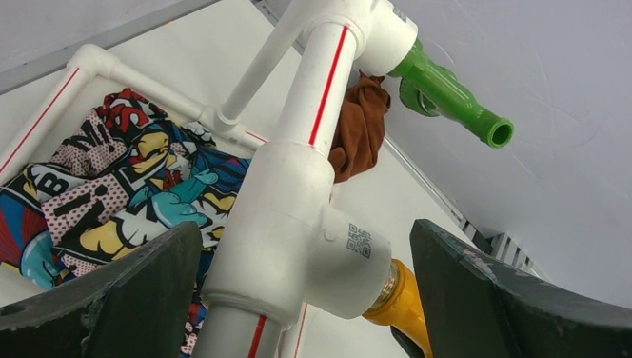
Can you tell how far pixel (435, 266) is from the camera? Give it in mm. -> Approximately 120 millimeters
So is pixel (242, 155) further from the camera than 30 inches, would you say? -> Nope
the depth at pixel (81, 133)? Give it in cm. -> Approximately 45.2 centimeters
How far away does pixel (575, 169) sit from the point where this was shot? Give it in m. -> Approximately 0.704 meters
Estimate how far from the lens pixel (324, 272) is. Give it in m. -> Approximately 0.146 meters
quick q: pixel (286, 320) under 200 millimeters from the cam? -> Yep
